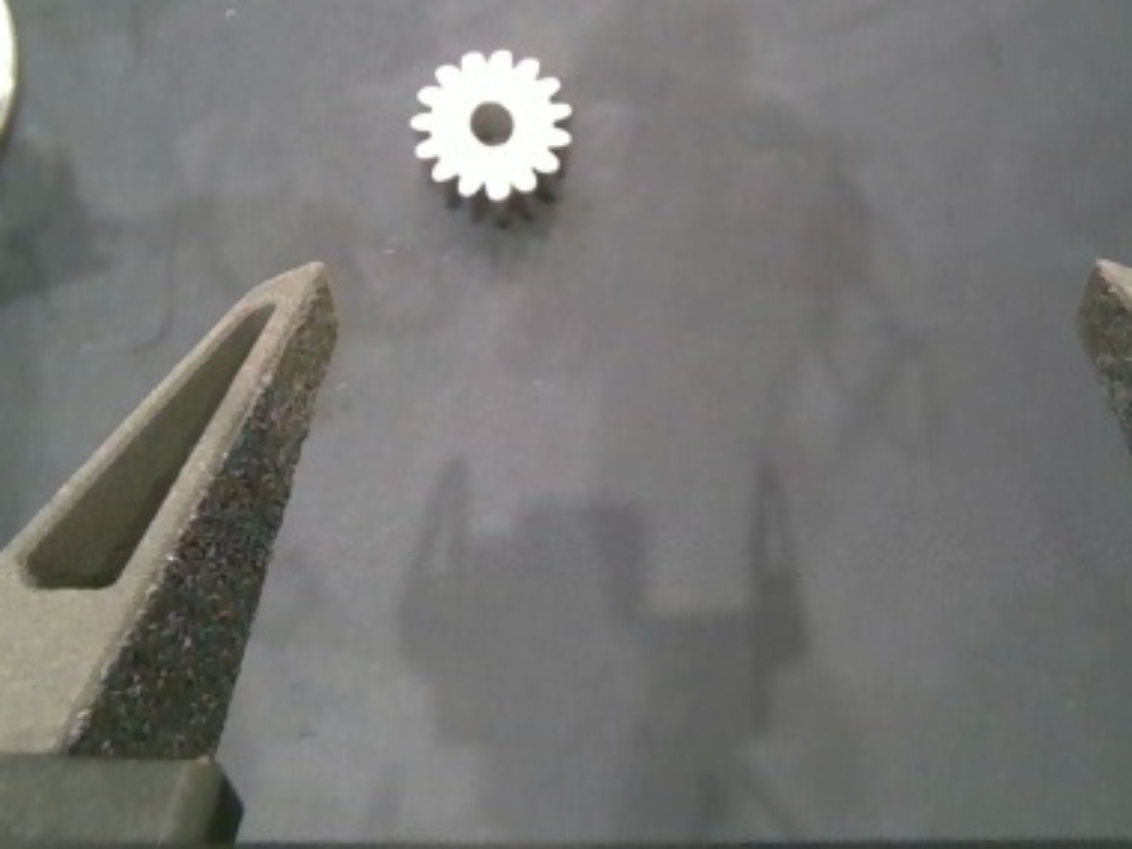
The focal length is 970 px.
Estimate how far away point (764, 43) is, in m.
0.362
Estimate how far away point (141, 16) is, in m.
0.347
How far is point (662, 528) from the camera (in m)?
0.331
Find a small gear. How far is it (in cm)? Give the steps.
Position in the image: (490, 123)
Endpoints: (491, 55), (491, 201)
Size in the image = 201 - 55 = 146 px
Physical size ≈ 4.9 cm
Distance = focal length · physical size / size in the image = 970 · 4.9 / 146 = 32.6 cm
